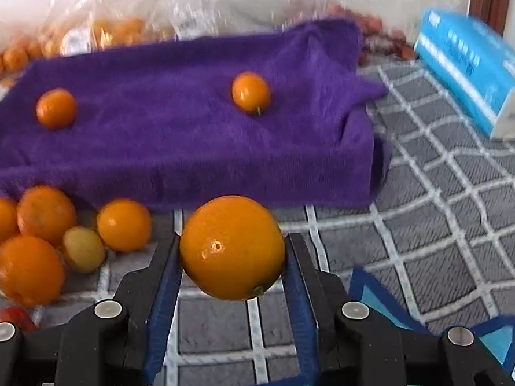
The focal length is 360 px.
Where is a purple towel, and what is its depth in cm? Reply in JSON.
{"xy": [159, 132], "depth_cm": 29.4}
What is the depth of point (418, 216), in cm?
19.7
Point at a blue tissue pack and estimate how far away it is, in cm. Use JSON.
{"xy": [496, 85], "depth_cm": 23.2}
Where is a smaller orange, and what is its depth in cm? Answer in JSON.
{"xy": [124, 224], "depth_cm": 19.8}
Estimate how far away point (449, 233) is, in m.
0.179
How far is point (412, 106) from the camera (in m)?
0.295
